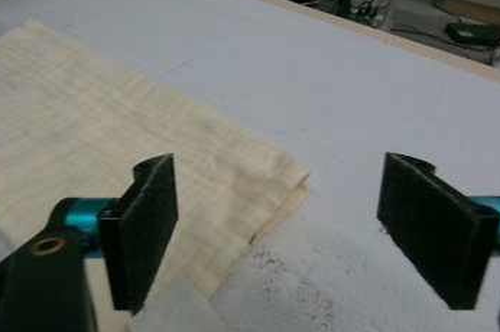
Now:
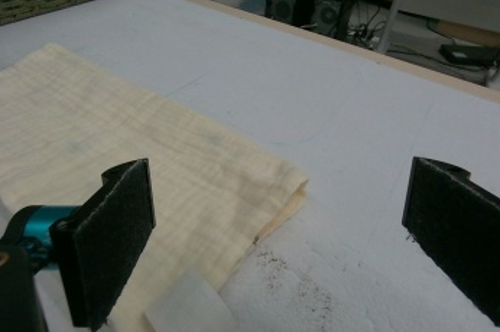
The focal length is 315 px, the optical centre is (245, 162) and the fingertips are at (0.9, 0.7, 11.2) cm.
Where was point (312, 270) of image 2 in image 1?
[313, 272]
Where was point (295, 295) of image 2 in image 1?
[294, 300]
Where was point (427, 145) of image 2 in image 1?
[436, 131]
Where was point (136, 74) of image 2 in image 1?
[124, 54]
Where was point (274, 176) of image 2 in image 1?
[273, 169]
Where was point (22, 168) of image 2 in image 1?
out of view
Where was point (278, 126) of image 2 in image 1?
[277, 112]
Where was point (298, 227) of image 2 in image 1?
[298, 224]
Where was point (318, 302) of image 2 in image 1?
[319, 308]
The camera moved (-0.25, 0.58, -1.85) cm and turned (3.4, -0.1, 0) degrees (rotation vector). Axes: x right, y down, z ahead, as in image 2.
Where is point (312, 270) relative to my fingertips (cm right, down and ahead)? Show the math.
Same point in image 1: (313, 272)
Lens distortion: small
Without the rotation = (313, 272) rotated by (-3.4, 0.1, 0) degrees = (315, 293)
Parallax in y = 293 - 270 = 23 px
Pixels from centre = 293 - 162 = 131 px
Depth = (focal length · move down - pixels from centre · move ahead) / parallax = (315 · 0.58 - 131 · (-1.85)) / 23 = (182.7 - (-242.35)) / 23 = 425.05 / 23 = 18.5 cm
Right of the camera = (x - centre x) · depth / focal length = (312 - 245) · 18.5 / 315 = 3.9 cm
Down from the camera = (y - centre y) · depth / focal length = (270 - 162) · 18.5 / 315 = 6.3 cm
Offset = (right, down, depth) - fingertips = (3.9, 6.3, 18.5) - (0.9, 0.7, 11.2) = (3.0, 5.6, 7.3) cm
Between the fingers? no
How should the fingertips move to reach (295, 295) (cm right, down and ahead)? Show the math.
Same point in image 1: (294, 300)
Lens distortion: small
Without the rotation = (294, 300) rotated by (-3.4, 0.1, 0) degrees = (296, 323)
Parallax in y = 323 - 295 = 28 px
Pixels from centre = 323 - 162 = 161 px
Depth = (focal length · move down - pixels from centre · move ahead) / parallax = (315 · 0.58 - 161 · (-1.85)) / 28 = (182.7 - (-297.85)) / 28 = 480.55 / 28 = 17.2 cm
Right of the camera = (x - centre x) · depth / focal length = (295 - 245) · 17.2 / 315 = 2.7 cm
Down from the camera = (y - centre y) · depth / focal length = (295 - 162) · 17.2 / 315 = 7.3 cm
Offset = (right, down, depth) - fingertips = (2.7, 7.3, 17.2) - (0.9, 0.7, 11.2) = (1.8, 6.6, 6.0) cm
Between the fingers? no
